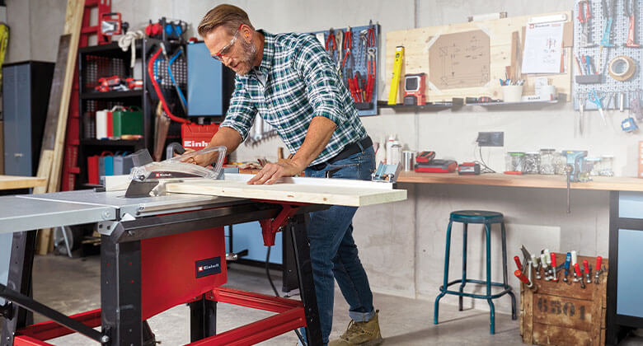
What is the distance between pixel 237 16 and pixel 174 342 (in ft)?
5.75

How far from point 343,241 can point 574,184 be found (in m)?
1.19

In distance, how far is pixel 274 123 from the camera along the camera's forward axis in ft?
8.02

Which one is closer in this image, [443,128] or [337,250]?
[337,250]

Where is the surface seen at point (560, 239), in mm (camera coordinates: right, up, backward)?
(1395, -386, -3449)

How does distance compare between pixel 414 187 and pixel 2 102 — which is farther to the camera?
pixel 2 102

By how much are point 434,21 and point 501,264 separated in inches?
62.7

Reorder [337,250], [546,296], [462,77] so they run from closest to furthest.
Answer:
[337,250], [546,296], [462,77]

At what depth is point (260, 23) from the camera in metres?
4.59

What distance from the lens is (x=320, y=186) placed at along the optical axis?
1831 millimetres

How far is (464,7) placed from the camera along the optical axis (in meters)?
3.68

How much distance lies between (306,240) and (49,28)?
17.3 ft

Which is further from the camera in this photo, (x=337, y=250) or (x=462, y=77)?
(x=462, y=77)

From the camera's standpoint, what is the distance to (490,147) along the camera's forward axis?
143 inches

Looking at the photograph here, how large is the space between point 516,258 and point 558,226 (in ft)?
1.73

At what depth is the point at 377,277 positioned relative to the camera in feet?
13.5

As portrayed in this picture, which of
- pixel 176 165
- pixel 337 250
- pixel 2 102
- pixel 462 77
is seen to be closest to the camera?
pixel 176 165

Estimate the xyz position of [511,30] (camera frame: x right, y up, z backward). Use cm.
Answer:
(113, 85, -352)

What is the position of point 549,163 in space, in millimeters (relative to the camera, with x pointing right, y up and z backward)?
(1294, 54, -3361)

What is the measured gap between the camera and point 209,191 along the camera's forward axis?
1825 mm

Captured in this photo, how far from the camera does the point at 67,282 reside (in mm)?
4340

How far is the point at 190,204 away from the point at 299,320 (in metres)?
0.61

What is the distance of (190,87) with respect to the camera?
4.63 meters
